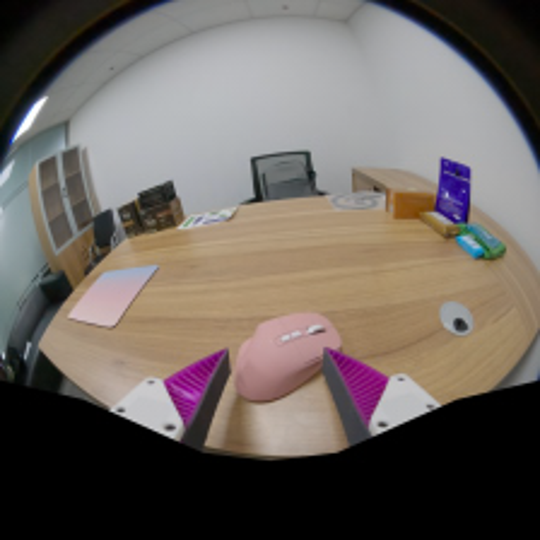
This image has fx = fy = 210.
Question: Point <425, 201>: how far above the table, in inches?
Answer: 2.0 inches.

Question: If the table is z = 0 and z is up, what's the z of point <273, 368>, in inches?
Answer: 1.2 inches.

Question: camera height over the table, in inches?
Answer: 8.1 inches.

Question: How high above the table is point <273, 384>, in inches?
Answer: 0.8 inches.

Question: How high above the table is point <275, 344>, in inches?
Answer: 1.6 inches.

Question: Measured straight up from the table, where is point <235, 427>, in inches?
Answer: 0.0 inches.

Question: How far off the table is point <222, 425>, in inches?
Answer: 0.0 inches.

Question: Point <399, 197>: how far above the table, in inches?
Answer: 2.3 inches.

